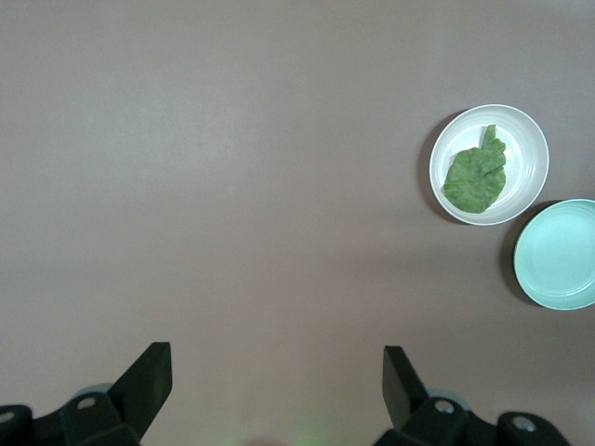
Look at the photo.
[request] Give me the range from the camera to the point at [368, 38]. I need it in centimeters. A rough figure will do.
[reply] The point at [368, 38] sits about 58 cm away.
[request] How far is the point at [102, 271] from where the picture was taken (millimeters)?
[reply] I'd say 643 mm.
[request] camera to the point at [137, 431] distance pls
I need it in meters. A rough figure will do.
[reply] It's roughly 0.12 m from the lens.
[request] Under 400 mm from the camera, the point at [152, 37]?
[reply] No
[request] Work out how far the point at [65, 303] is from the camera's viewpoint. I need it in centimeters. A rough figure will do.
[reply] 65 cm.
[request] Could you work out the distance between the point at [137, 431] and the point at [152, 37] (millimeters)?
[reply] Estimated: 620 mm.
